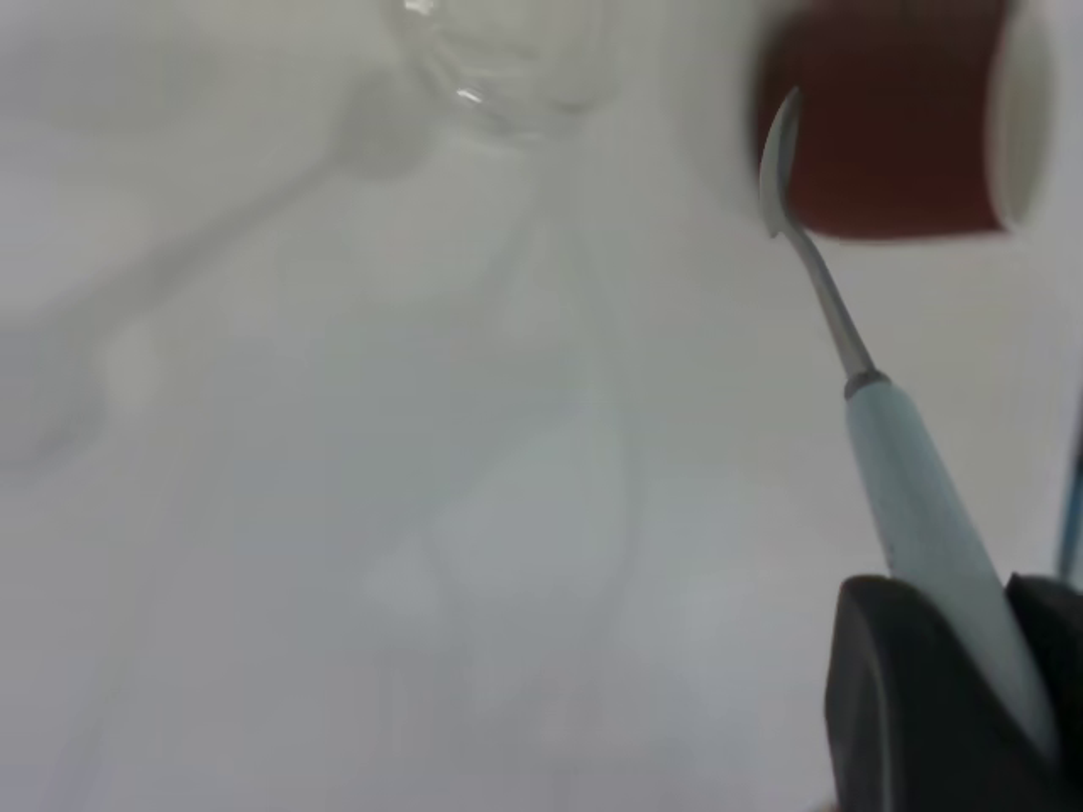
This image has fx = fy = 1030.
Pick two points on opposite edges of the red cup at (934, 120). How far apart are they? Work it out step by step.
Real size ~ 11.3 cm
Edge pixels: (758, 120), (1048, 120)
Size in the image = 1048 - 758 = 290 px
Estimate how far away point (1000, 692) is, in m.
0.097
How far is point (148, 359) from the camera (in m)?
0.221
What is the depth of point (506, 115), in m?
0.291
